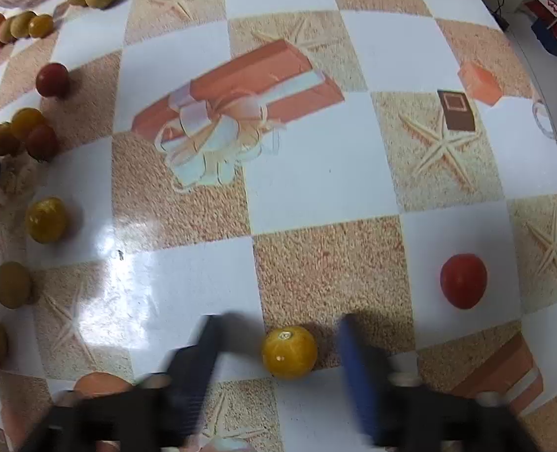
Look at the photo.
what's the real distance the point at (398, 394) to the point at (283, 186)
Measure in meters. Return JSON.
Answer: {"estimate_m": 0.09}
From where this photo was taken, how far away is the red tomato at (463, 280) (meters)? Return JSON.
Answer: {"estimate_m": 0.11}
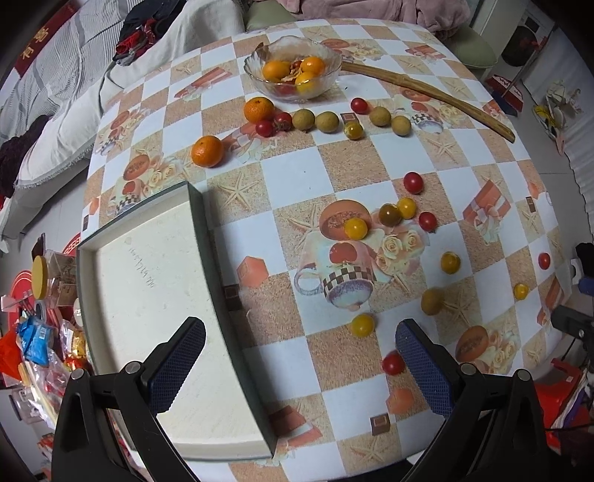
what's the real distance the long wooden stick at (429, 90) to the empty tray at (148, 296)
Measure in meters. Return JSON.
Answer: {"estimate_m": 0.47}
From where this photo was taken, how far away is the long wooden stick at (429, 90) (meters)? Return JSON.
Answer: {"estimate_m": 0.24}
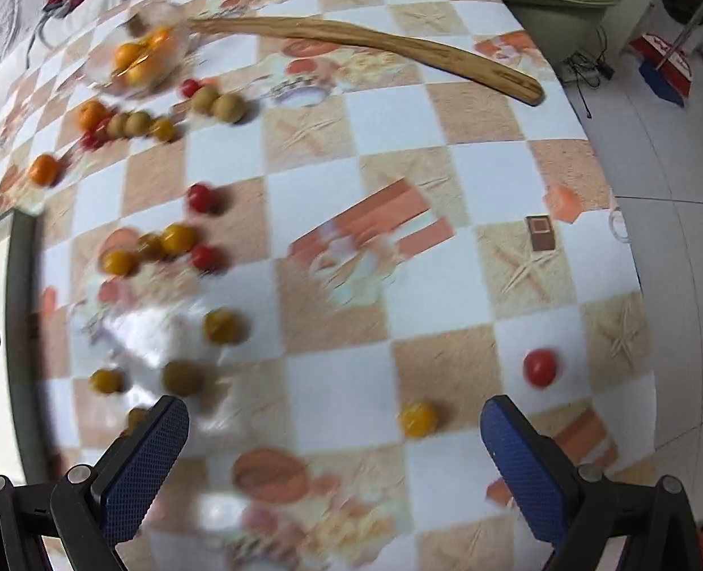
what's the real distance the red cherry tomato at (539, 366) to the lone yellow cherry tomato at (418, 418)
Measure in meters. Return JSON.
Answer: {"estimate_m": 0.08}
From where this photo was taken, how far away is the red cherry tomato at (539, 366) (meters)? Return JSON.
Answer: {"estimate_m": 0.18}
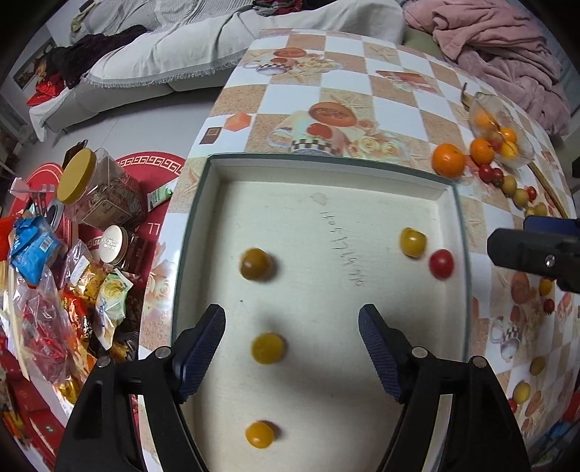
what's the real distance the shallow white tray at (326, 170) to the red cherry tomato at (440, 264)
Measure in meters. Return JSON.
Answer: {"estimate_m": 0.12}
From where this photo was taken, how far away is the red cherry tomato at (440, 264) (meters)? Return JSON.
Answer: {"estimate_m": 0.15}
